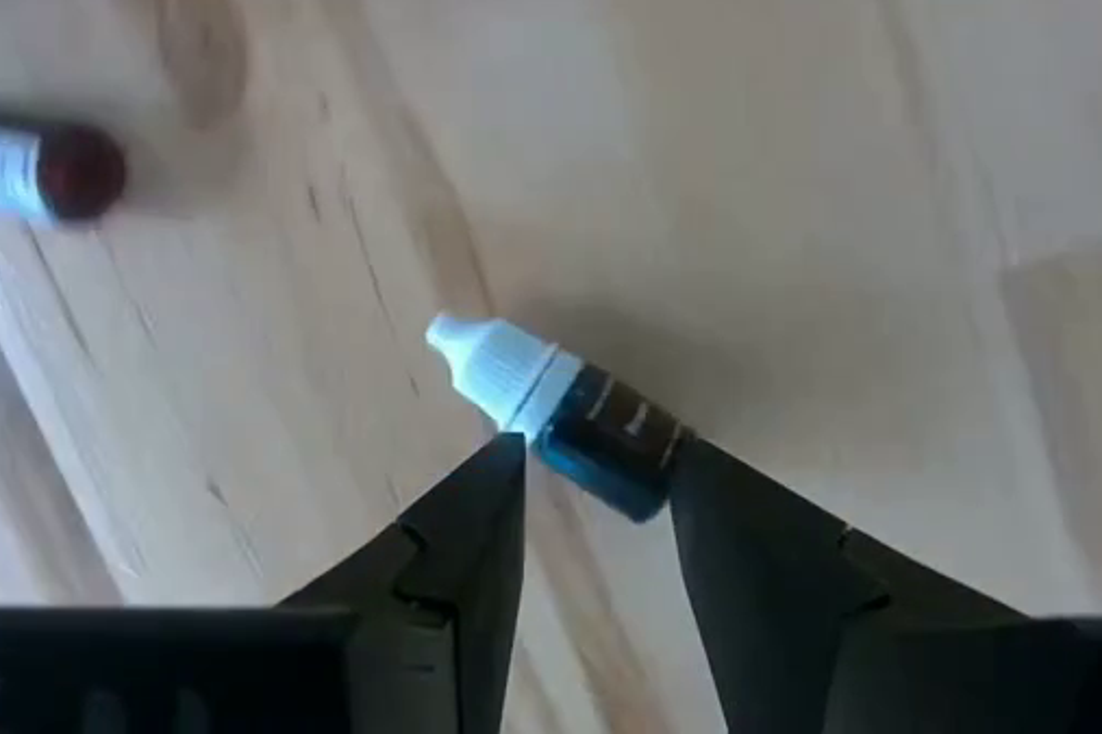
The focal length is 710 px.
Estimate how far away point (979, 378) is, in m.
0.12
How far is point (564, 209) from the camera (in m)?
0.12
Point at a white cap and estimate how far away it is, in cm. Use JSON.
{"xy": [501, 357], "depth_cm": 10.8}
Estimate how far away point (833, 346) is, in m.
0.12
